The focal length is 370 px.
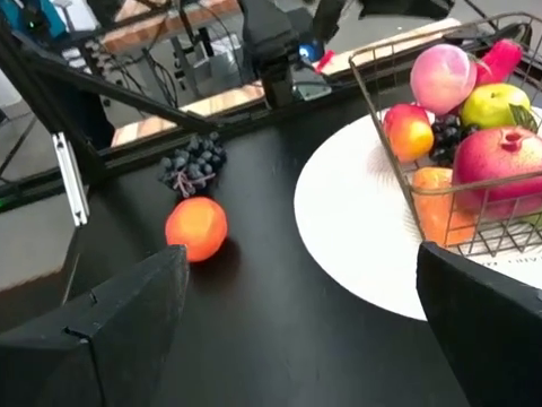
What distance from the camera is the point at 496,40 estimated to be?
0.593 metres

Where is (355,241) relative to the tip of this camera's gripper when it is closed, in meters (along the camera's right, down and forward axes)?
(0.081, 0.024, 0.293)

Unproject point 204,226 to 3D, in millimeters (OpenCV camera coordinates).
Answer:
(-74, 26, 412)

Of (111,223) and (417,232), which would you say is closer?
(417,232)

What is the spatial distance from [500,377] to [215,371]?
1.025ft

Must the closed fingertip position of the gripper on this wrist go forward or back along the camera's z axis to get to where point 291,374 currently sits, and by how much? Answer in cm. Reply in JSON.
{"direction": "forward", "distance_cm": 21.2}

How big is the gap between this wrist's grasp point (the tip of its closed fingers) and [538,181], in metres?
0.260

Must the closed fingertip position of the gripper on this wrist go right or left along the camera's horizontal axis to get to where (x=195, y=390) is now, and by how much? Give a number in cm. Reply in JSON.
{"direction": "left", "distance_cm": 8.0}

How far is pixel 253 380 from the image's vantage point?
12.85 inches

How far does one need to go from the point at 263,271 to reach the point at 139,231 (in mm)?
213

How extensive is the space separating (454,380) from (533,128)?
0.878 feet

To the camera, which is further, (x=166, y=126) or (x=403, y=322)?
(x=166, y=126)

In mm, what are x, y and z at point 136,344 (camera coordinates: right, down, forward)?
(-27, 29, 74)

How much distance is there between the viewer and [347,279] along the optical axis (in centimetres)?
37.2

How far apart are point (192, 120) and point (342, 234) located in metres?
0.337

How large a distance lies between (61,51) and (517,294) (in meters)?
1.802

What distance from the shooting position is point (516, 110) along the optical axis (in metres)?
0.389

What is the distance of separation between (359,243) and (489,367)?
329 millimetres

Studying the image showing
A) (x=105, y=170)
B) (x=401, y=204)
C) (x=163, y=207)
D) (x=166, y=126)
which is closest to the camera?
(x=401, y=204)

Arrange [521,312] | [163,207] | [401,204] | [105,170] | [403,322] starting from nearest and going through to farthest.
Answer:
1. [521,312]
2. [403,322]
3. [401,204]
4. [163,207]
5. [105,170]

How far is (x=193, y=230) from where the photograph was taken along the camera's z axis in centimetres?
40.8

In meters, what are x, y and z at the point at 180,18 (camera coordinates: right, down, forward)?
(-0.342, -0.694, 1.367)

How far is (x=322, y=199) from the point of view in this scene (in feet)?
1.519

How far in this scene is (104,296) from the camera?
0.073 metres

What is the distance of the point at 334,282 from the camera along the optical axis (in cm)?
37.6

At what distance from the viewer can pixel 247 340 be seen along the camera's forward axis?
0.356 metres

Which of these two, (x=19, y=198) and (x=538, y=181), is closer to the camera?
(x=538, y=181)
